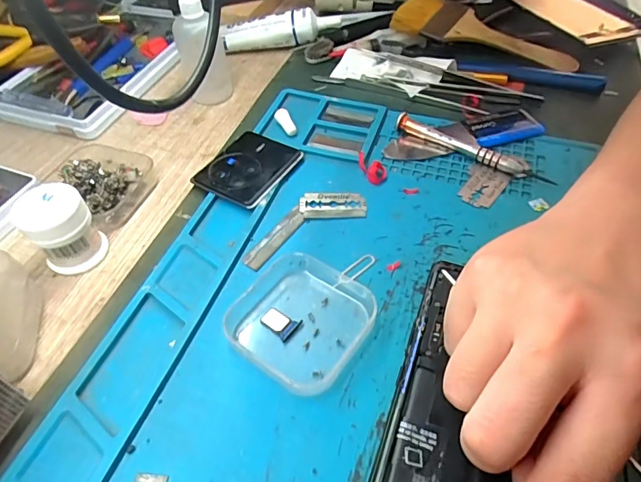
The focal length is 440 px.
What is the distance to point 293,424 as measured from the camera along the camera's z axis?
0.199 meters

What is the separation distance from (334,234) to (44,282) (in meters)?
0.170

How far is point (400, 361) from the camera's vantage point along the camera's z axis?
216 millimetres

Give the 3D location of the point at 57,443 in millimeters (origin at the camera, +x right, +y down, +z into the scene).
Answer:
(-113, 87, 192)

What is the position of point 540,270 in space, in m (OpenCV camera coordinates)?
(0.081, 0.011, 0.163)

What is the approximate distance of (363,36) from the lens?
418mm

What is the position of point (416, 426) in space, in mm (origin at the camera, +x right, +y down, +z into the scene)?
(41, 79, 189)

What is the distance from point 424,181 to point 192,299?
0.165 m

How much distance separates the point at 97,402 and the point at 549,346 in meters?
0.193

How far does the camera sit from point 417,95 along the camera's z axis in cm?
35.6

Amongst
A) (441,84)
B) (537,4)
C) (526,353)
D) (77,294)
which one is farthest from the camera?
(537,4)

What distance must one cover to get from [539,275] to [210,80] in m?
0.302

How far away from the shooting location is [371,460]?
0.188 m

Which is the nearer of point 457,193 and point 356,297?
point 356,297

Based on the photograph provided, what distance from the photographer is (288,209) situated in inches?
11.15

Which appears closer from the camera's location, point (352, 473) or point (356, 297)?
point (352, 473)

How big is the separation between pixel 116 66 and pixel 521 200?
1.188 ft

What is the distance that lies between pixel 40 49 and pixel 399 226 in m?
0.340

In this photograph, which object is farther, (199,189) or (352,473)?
(199,189)

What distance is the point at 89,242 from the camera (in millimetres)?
257

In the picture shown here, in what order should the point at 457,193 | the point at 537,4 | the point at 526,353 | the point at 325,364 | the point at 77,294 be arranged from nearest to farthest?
the point at 526,353
the point at 325,364
the point at 77,294
the point at 457,193
the point at 537,4

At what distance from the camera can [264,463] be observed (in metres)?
0.189

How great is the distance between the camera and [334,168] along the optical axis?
306mm
